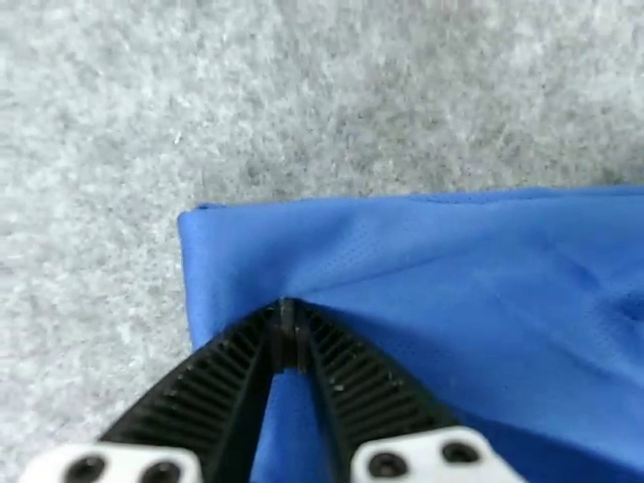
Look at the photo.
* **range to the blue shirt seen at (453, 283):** 12.0 centimeters
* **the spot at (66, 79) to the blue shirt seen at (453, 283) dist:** 10.7 centimeters
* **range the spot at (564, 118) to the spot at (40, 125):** 12.5 centimeters
